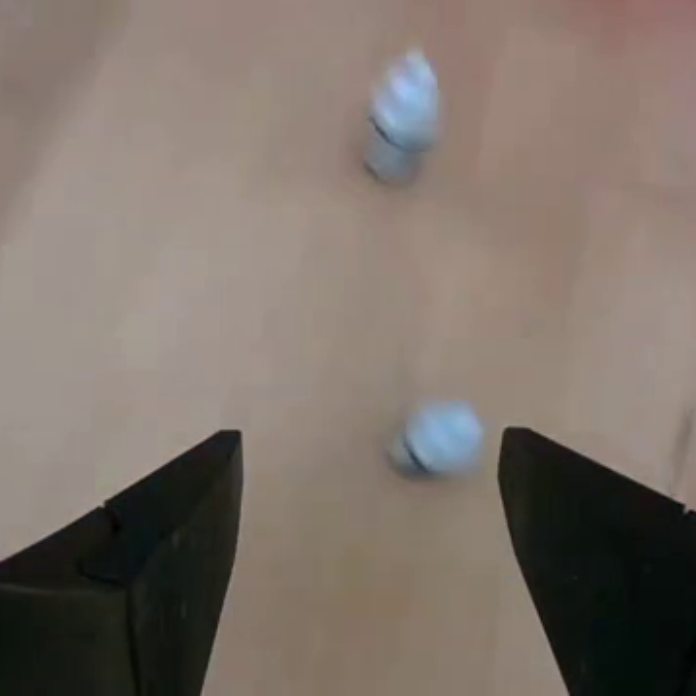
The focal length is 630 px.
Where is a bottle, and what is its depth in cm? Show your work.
Position in the image: (405, 96)
Edge pixels: (372, 112), (436, 121)
Size in the image = sqrt((436 - 372)^2 + (121 - 112)^2) = 65 px
True size: about 2.0 cm
Depth = focal length * true size / size in the image = 630 * 2.0 / 65 = 19.4 cm
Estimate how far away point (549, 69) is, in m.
0.250
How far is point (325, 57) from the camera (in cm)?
24.0
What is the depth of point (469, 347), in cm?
21.4
